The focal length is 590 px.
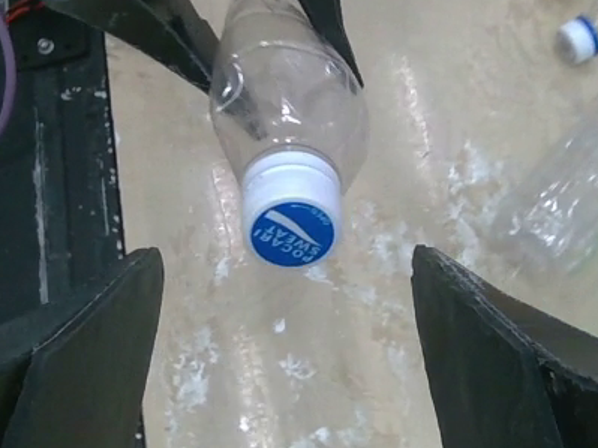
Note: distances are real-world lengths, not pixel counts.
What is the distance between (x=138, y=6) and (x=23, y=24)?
1.225 ft

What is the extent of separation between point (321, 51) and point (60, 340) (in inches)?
5.86

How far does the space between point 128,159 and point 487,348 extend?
415 millimetres

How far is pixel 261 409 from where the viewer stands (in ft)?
1.34

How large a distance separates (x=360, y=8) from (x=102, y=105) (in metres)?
0.23

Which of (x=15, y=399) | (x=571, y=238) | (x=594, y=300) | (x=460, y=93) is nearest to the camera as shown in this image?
(x=15, y=399)

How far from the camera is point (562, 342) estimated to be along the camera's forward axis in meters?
0.09

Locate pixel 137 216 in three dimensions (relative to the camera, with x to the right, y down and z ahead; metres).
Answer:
(-0.125, -0.006, 0.453)

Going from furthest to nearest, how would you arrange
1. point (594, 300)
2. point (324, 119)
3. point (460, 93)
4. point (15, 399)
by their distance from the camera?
point (460, 93)
point (594, 300)
point (324, 119)
point (15, 399)

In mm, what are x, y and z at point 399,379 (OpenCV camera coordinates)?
(66, 103, 398)

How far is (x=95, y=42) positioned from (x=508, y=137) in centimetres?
34.6

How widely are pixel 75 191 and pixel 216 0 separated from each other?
0.20 metres

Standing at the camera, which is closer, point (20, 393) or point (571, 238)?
point (20, 393)

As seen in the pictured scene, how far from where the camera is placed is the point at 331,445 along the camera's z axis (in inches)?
15.56

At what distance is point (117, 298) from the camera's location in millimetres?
113

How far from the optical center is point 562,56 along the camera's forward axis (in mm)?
432

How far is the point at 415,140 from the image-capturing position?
43.4 centimetres

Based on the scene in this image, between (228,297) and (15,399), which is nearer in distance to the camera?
(15,399)

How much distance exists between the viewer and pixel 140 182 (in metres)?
0.46

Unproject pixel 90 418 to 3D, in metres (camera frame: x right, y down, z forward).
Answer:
(-0.035, 0.032, 0.099)

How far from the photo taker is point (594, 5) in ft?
1.40

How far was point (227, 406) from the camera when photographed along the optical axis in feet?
1.35
